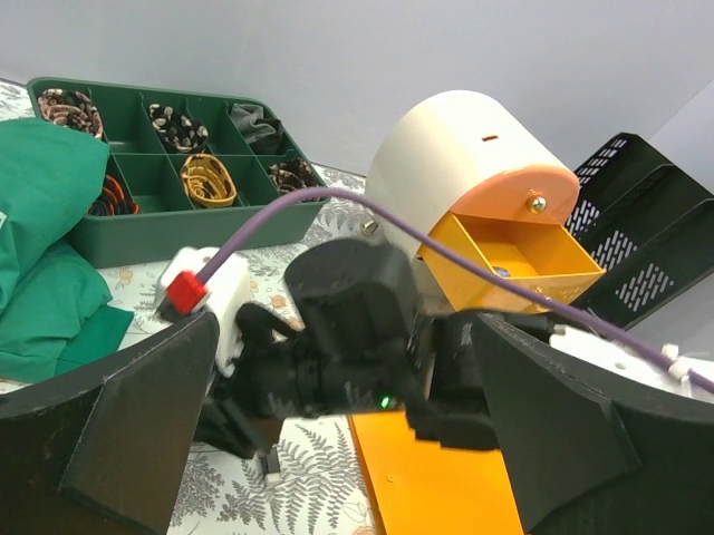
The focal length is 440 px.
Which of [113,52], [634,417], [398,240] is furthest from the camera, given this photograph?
[113,52]

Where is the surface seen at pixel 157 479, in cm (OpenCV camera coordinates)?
(-4.6, 5.1, 10.6)

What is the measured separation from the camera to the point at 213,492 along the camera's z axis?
36.5 centimetres

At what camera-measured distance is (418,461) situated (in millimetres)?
456

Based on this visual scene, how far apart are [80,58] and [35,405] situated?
705 millimetres

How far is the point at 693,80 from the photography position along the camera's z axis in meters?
0.804

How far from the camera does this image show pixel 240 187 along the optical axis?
615 mm

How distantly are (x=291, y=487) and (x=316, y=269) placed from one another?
0.812 feet

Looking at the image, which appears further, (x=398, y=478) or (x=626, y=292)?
(x=626, y=292)

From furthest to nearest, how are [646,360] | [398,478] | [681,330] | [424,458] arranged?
[681,330] → [424,458] → [398,478] → [646,360]

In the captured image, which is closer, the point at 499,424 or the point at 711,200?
the point at 499,424

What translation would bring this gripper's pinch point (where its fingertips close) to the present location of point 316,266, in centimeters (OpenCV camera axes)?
(-1.7, -2.1, 10.0)

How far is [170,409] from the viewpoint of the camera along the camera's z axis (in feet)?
0.369

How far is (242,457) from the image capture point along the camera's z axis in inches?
13.25

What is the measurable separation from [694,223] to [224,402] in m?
0.789

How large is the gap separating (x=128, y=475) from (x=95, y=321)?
35.4 centimetres

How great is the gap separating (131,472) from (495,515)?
1.510 feet

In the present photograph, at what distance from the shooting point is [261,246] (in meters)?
0.576

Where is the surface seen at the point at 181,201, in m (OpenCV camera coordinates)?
(-0.191, -0.081, 0.499)

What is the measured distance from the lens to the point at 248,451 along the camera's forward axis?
0.329 metres

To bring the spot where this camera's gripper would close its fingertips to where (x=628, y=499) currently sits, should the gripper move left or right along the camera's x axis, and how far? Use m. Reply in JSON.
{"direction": "right", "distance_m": 0.046}

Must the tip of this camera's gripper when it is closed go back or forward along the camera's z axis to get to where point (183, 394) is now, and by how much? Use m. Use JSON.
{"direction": "back", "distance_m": 0.028}

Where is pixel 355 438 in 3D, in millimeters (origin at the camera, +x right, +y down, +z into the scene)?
(7, 172, 450)

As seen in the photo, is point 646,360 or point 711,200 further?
point 711,200

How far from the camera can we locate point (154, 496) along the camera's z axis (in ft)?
0.340

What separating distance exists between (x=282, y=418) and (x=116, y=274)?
0.272 metres

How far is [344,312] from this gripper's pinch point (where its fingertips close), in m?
0.092
